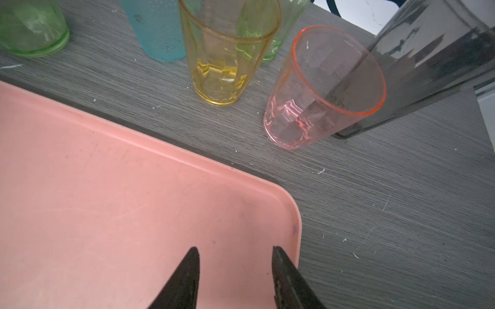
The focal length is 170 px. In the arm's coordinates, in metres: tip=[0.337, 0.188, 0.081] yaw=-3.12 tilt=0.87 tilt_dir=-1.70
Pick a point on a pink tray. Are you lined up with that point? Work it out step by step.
Pink tray: pixel (110, 200)
Going straight down, the gripper lands at: (223, 245)
Error right in the picture ~ -0.097 m
Error up in the picture ~ 0.036 m
Picture right, in the arm's axes = (cos(yaw), sin(yaw)) = (cos(-3.12), sin(-3.12)) = (-1.000, -0.022)
Picture up, in the arm's axes = (-sin(yaw), cos(yaw)) = (0.022, -1.000)
Move = error right * picture right + error up * picture up = -0.097 * (-1.000, -0.022) + 0.036 * (0.022, -1.000) = (0.098, -0.034) m
New position = tip + move = (0.337, 0.188) + (0.098, -0.034) = (0.435, 0.154) m
Distance to move = sqrt(0.098**2 + (-0.034)**2) = 0.104 m
Lined up (within 0.02 m)? 0.104 >= 0.02, so no
